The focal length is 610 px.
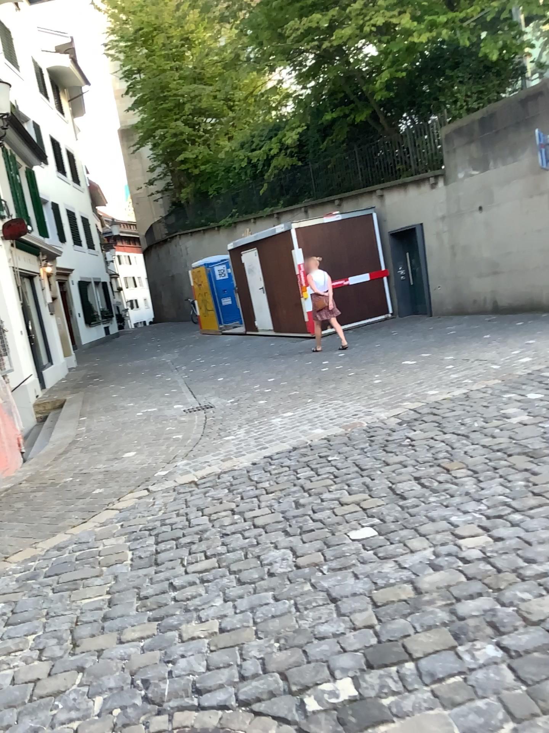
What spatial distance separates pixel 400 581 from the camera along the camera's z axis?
2512mm

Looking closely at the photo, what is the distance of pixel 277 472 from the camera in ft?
14.5

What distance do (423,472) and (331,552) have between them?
1.12 metres

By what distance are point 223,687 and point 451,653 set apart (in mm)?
762

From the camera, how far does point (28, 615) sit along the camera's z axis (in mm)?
2846

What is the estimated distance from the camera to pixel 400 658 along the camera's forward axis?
200 centimetres

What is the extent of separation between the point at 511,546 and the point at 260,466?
2.31m

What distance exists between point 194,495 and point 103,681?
2.07 metres

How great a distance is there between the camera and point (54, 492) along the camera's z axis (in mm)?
4801

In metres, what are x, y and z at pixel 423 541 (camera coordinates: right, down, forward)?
(0.71, 0.86, 2.85)

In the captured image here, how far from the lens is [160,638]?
2.44 metres

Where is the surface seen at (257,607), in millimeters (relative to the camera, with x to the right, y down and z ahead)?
(-67, 1047, 2557)

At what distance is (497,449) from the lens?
3982 millimetres

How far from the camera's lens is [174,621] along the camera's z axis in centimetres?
256

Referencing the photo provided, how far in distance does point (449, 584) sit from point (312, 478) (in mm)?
1794

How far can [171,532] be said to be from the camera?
3617 millimetres

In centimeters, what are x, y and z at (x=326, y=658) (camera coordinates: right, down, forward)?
(18, 103, 208)
